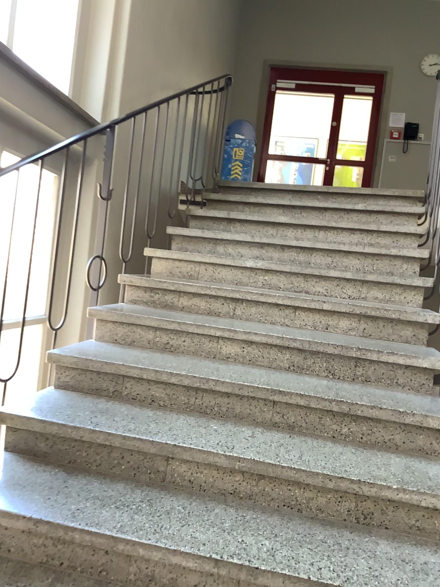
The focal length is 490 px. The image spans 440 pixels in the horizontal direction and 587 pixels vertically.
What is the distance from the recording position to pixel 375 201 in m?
3.55

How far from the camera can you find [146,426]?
5.72 feet

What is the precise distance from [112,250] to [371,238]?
159 cm

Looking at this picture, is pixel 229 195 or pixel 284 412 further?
pixel 229 195

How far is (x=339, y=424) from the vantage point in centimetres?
183

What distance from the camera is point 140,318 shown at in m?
2.29

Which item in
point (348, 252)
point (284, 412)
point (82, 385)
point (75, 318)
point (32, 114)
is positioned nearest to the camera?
point (284, 412)

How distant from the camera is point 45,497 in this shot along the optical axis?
1467mm

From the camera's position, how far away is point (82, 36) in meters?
2.89

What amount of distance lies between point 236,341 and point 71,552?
1089mm

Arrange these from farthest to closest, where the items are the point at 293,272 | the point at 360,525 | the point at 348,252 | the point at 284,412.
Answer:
the point at 348,252
the point at 293,272
the point at 284,412
the point at 360,525

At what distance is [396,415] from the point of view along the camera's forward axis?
5.80ft

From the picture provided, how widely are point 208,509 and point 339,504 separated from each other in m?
0.41

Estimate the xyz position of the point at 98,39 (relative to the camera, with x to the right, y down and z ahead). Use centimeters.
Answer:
(-73, -150, 295)

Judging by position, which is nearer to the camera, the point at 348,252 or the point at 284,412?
the point at 284,412

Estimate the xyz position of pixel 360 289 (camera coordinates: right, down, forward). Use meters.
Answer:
(0.75, 0.01, 2.59)

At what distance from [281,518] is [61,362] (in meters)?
1.06

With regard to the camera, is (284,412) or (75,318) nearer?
(284,412)

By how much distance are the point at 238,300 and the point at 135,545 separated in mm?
1430

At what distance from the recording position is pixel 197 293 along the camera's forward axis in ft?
8.48

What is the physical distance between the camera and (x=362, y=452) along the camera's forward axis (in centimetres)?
170

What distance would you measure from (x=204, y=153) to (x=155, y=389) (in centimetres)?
236

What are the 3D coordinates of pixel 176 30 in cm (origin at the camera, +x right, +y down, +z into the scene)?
(-36, -214, 407)
